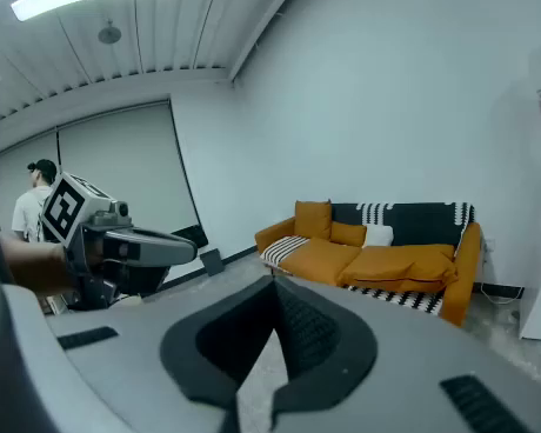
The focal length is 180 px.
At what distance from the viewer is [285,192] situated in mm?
2263

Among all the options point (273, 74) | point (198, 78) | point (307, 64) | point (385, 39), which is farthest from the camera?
point (198, 78)

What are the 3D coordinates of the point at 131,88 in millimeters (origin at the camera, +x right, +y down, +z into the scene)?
(-1930, -1640, 1659)

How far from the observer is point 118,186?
195.6cm

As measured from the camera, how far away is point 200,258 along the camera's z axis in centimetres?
223.7

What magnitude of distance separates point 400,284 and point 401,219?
57.3 cm

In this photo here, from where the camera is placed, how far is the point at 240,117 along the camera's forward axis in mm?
2454

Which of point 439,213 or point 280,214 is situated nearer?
point 439,213

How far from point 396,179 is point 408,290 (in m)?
0.760

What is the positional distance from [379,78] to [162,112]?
2.749 meters

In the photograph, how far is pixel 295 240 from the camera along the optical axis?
175.4 cm

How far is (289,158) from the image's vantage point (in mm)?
1949

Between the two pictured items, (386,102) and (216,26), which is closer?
(386,102)

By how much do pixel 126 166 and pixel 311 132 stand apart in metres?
2.416

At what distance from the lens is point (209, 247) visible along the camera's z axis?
241.0cm

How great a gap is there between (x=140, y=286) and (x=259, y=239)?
63.14 inches

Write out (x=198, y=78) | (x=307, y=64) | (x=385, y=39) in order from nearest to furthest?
(x=385, y=39), (x=307, y=64), (x=198, y=78)

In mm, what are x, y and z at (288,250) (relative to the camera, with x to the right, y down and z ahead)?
(163, 305, 1607)

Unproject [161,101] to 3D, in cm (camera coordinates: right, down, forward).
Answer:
(-166.3, -165.5, 207.4)

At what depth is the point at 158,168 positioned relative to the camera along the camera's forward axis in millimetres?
2188

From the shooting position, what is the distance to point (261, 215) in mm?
2729

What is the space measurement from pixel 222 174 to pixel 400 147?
213.4 centimetres

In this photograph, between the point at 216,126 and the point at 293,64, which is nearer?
the point at 293,64
